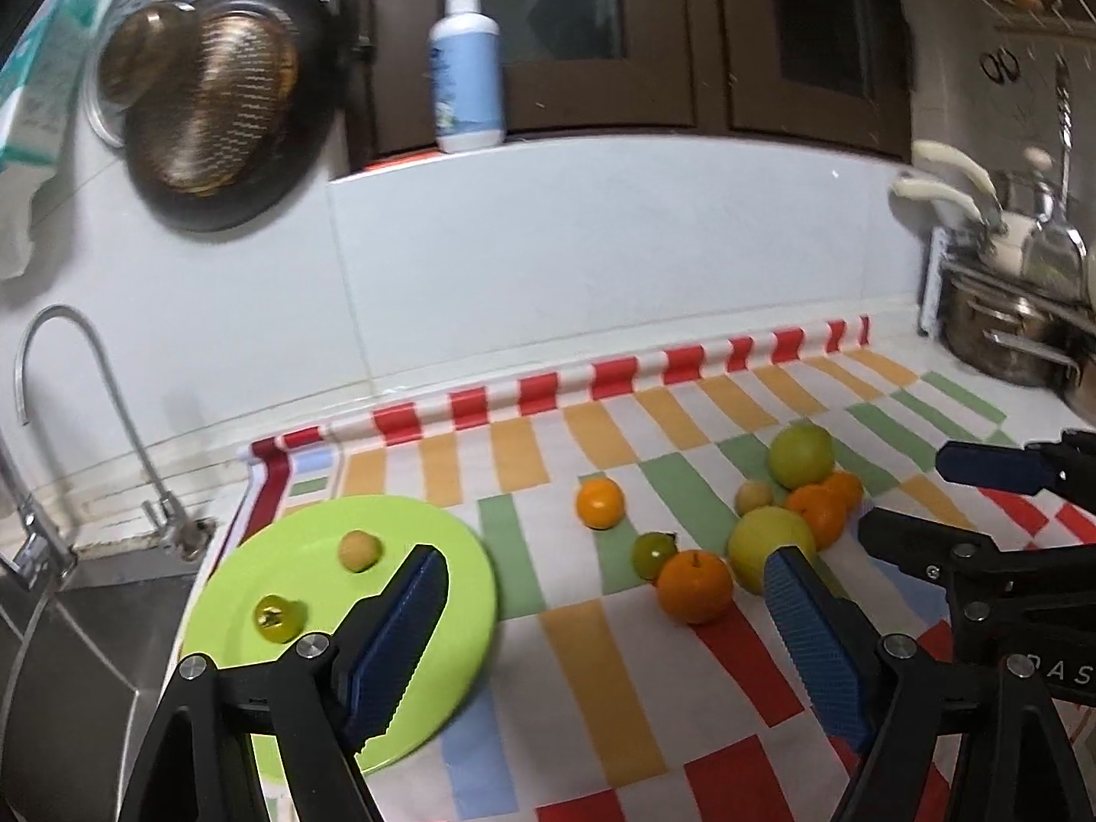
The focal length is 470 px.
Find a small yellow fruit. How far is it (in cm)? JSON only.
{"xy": [359, 550], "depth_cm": 26.4}
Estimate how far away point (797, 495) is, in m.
0.273
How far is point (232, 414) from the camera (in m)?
0.360
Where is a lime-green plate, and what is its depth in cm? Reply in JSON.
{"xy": [298, 541], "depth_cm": 28.2}
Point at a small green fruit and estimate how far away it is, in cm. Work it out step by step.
Pixel: (655, 554)
Opposite edges: (636, 573), (666, 532)
Span in pixels = √((666 − 636)² + (573 − 532)²) = 51 px
True span ≈ 3.0 cm
Depth = focal length × true span ÷ span in pixels = 470 × 3.0 ÷ 51 = 27.6 cm
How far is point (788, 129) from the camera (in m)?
0.465
